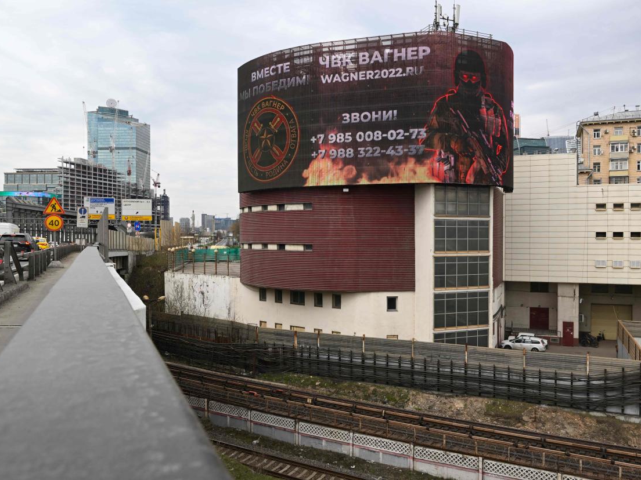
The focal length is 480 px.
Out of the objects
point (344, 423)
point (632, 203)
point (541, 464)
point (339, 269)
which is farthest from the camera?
point (632, 203)

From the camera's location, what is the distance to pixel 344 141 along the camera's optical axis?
33.5 m

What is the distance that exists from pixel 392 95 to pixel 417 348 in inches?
670

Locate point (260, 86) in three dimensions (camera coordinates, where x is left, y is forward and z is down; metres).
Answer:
(4.70, 37.65, -12.16)

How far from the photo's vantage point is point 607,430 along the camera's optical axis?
24.3m

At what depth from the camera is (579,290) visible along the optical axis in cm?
4756

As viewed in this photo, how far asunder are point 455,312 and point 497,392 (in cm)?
713

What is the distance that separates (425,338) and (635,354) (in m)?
13.3

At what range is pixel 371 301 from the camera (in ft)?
110

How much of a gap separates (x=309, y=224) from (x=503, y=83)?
57.2 ft

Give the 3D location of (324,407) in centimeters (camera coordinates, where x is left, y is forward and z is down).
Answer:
(-20, 2520, 889)

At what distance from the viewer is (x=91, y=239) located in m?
71.1

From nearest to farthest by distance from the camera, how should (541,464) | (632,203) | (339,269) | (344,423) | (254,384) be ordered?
(541,464) < (344,423) < (254,384) < (339,269) < (632,203)

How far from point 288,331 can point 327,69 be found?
62.1 feet

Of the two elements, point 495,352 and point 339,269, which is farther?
point 339,269

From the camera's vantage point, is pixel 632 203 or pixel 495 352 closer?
pixel 495 352

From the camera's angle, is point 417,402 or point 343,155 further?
point 343,155

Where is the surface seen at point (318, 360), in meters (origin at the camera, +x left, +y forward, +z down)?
(0.13, 31.32, 7.92)

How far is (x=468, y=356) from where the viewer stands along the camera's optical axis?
93.9 feet

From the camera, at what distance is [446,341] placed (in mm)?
32896

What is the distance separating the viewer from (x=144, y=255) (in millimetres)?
78356

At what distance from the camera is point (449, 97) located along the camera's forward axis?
3224 cm

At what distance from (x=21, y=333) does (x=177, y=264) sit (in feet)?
186
